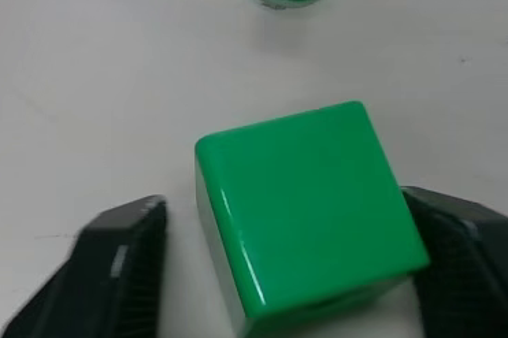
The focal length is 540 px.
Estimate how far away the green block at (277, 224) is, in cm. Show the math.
Real span ≈ 3.2 cm
Edge pixels: (211, 252), (393, 176)
Span in the image = √((393 - 211)² + (252 - 176)²) = 197 px
Depth = focal length · real span / span in the image = 540 · 3.2 / 197 = 8.8 cm
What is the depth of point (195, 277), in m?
0.10
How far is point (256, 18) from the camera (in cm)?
12.4
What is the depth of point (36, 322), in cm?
6.9
